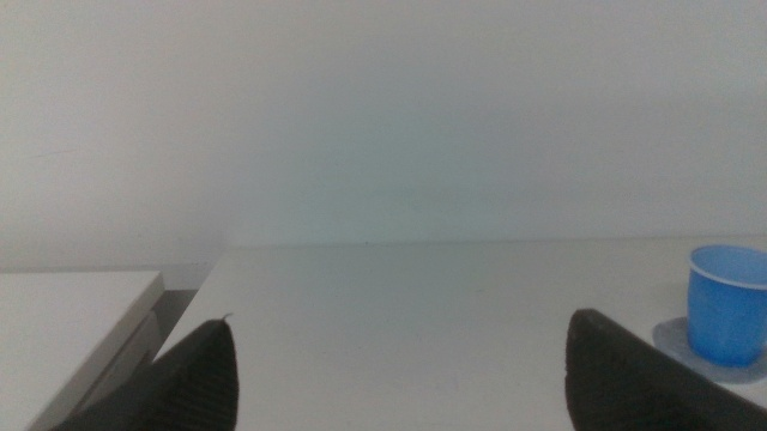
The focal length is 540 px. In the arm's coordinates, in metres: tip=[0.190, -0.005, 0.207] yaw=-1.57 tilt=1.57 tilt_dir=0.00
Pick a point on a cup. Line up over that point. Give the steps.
Cup: pixel (726, 305)
Spot straight below the gripper: below the picture
Error right in the picture ≈ 0.240 m
Error up in the picture ≈ 0.236 m
Picture right, in the arm's axes = (cos(yaw), sin(yaw)) = (cos(-1.57), sin(-1.57)) = (0.001, -1.000)
Picture up, in the arm's axes = (-sin(yaw), cos(yaw)) = (1.000, 0.001)
Move = error right * picture right + error up * picture up = 0.240 * (0.001, -1.000) + 0.236 * (1.000, 0.001) = (0.236, -0.240) m
New position = tip + move = (0.190, -0.005) + (0.236, -0.240) = (0.426, -0.245) m
Distance to move = sqrt(0.236^2 + (-0.240)^2) = 0.337 m
Lined up already (within 0.02 m)? 0.337 >= 0.02, so no
